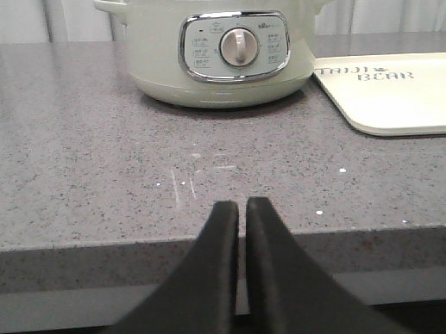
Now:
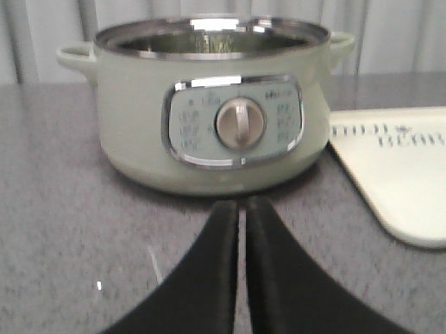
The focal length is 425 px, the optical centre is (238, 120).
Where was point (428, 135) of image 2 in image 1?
[400, 73]
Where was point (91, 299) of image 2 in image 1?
[130, 164]
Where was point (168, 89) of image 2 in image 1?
[183, 21]
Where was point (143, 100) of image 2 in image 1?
[164, 29]
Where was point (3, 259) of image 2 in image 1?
[62, 145]
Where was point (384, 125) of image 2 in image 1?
[365, 67]
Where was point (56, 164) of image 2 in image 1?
[92, 94]
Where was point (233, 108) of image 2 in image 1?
[233, 34]
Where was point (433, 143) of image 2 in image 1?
[404, 78]
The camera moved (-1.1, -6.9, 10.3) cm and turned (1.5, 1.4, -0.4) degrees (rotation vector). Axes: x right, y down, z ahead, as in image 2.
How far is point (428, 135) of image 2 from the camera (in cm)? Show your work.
Match in image 1: (400, 73)
Lens distortion: small
Without the rotation = (400, 73) rotated by (-1.5, -1.4, 0.4) degrees = (388, 86)
Shift in y = 86 - 135 = -49 px
Pixels from centre = 86 - 120 = -34 px
Depth = (focal length × move down - pixels from centre × move ahead) / shift = (425 × (-6.9) - (-34) × 10.3) / (-49) = (-2932.5 - (-350.2)) / (-49) = -2582.3 / (-49) = 52.7 cm
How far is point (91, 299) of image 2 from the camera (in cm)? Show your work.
Match in image 1: (130, 164)
Lens distortion: small
Without the rotation = (130, 164) rotated by (-1.5, -1.4, 0.4) degrees = (118, 175)
Shift in y = 175 - 299 = -124 px
Pixels from centre = 175 - 120 = 55 px
Depth = (focal length × move down - pixels from centre × move ahead) / shift = (425 × (-6.9) - 55 × 10.3) / (-124) = (-2932.5 - 566.5) / (-124) = -3499 / (-124) = 28.2 cm
